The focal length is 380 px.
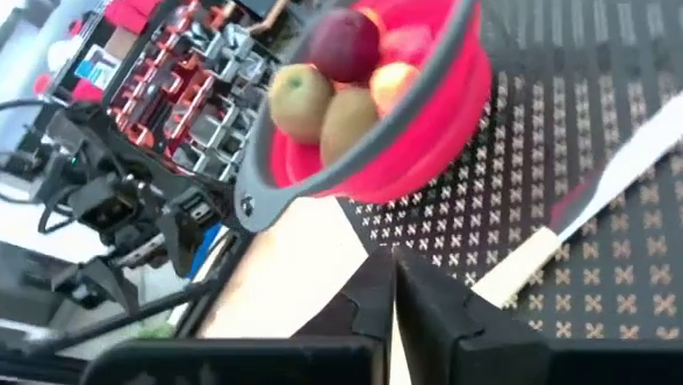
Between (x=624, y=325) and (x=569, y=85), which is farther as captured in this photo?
(x=569, y=85)

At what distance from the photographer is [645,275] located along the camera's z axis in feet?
0.453

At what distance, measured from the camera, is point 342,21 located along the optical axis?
0.235 metres

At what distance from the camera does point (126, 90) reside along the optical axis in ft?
6.649

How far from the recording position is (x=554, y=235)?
0.165m

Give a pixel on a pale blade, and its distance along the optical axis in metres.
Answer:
[653,148], 0.154 metres

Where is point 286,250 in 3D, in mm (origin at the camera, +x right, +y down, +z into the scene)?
(-91, 96, 625)

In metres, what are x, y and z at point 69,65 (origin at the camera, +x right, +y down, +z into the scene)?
(-1.368, -0.636, 1.922)

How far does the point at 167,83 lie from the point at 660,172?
2.318 meters

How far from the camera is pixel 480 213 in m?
0.208

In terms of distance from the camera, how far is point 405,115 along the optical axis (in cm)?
17.0

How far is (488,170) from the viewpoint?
0.714ft

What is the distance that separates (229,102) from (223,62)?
23.4cm

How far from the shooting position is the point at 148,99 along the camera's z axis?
2.087 meters

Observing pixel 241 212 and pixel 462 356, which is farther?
pixel 241 212

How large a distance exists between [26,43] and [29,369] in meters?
3.434

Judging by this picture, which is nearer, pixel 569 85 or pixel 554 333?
pixel 554 333

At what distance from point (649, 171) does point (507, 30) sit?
0.492ft
